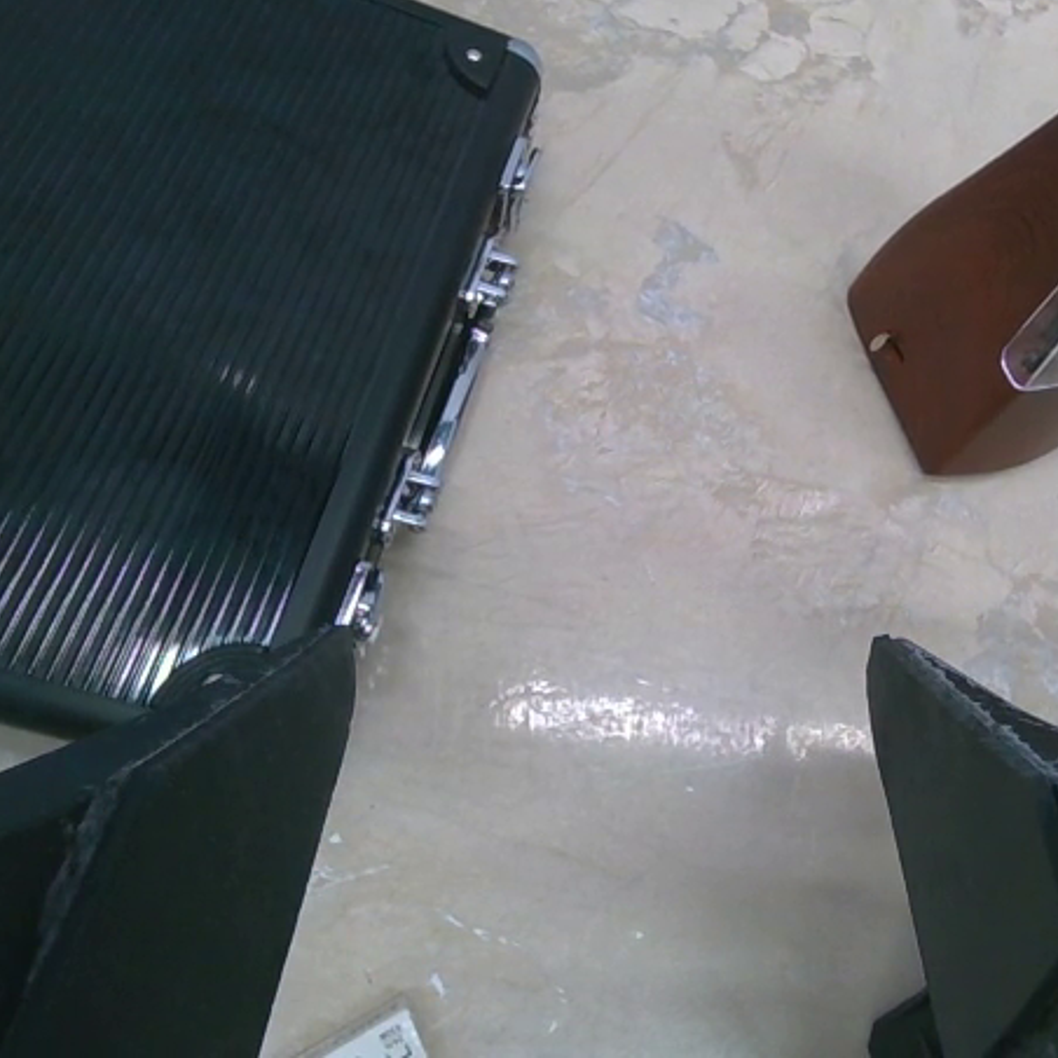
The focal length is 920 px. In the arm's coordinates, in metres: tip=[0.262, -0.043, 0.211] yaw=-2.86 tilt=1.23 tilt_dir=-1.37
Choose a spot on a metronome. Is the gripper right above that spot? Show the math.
Metronome: at (1028, 291)
Going straight down, the gripper lands at: (508, 773)
Offset right in the picture ≈ 0.173 m
Offset up in the picture ≈ 0.167 m
Picture right, in the arm's axes = (cos(yaw), sin(yaw)) = (cos(-2.86), sin(-2.86)) = (-0.961, -0.278)
Picture up, in the arm's axes = (-sin(yaw), cos(yaw)) = (0.278, -0.961)
Move = offset right × picture right + offset up × picture up = 0.173 × (-0.961, -0.278) + 0.167 × (0.278, -0.961) = (-0.120, -0.209) m
Goal = tip + move = (0.262, -0.043) + (-0.120, -0.209) = (0.142, -0.252) m
Length of the move = √((-0.120)² + (-0.209)²) = 0.241 m
Lined up (within 0.02 m)? 0.241 ≥ 0.02, so no
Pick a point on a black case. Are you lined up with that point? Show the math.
Black case: at (211, 179)
Going straight down, the gripper lands at: (508, 773)
Offset right in the picture ≈ -0.118 m
Offset up in the picture ≈ 0.186 m
Picture right, in the arm's axes = (cos(yaw), sin(yaw)) = (cos(-2.86), sin(-2.86)) = (-0.961, -0.278)
Picture up, in the arm's axes = (-sin(yaw), cos(yaw)) = (0.278, -0.961)
Move = offset right × picture right + offset up × picture up = -0.118 × (-0.961, -0.278) + 0.186 × (0.278, -0.961) = (0.165, -0.146) m
Goal = tip + move = (0.262, -0.043) + (0.165, -0.146) = (0.427, -0.189) m
Length of the move = √(0.165² + (-0.146)²) = 0.220 m
Lined up (within 0.02 m)? 0.220 ≥ 0.02, so no
